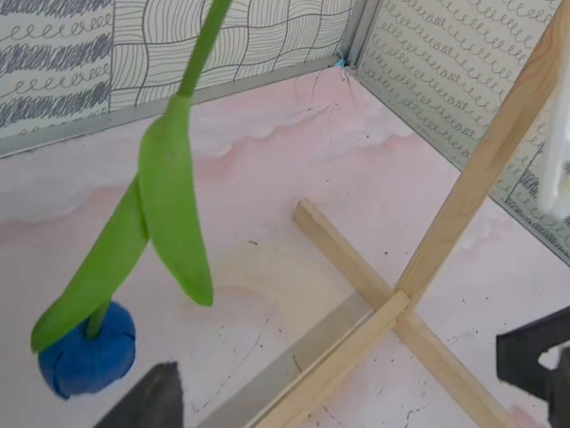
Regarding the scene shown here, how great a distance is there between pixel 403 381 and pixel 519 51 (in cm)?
41.9

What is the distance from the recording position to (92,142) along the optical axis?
1.673 ft

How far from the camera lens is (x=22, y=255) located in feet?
1.390

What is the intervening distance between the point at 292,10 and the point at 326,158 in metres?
0.211

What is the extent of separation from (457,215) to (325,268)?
162mm

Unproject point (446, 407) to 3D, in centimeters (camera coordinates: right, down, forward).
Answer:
(13.8, 14.9, 41.5)

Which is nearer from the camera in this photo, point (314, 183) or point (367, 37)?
point (314, 183)

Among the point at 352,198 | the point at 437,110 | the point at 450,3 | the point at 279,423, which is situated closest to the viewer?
the point at 279,423

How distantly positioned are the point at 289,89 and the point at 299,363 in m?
0.360

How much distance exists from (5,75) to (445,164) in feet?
1.631

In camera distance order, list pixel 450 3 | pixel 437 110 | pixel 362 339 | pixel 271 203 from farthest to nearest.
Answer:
1. pixel 437 110
2. pixel 450 3
3. pixel 271 203
4. pixel 362 339

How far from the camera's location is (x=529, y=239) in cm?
57.0

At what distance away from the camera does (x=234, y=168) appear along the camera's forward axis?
53.1cm

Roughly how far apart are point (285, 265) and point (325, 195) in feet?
0.341

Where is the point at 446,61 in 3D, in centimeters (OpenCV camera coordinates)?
(24.1, -21.3, 66.2)

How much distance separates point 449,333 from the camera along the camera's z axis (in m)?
0.460

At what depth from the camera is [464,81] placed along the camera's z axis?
652mm

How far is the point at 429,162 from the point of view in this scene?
621 millimetres

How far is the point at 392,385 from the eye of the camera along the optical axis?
418 millimetres

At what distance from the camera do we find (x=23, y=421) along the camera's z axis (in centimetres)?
35.7

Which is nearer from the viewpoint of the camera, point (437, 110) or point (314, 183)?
point (314, 183)

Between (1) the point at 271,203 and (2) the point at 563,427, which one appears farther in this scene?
(1) the point at 271,203

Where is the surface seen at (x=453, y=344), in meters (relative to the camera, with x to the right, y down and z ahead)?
(0.160, 0.113, 0.454)
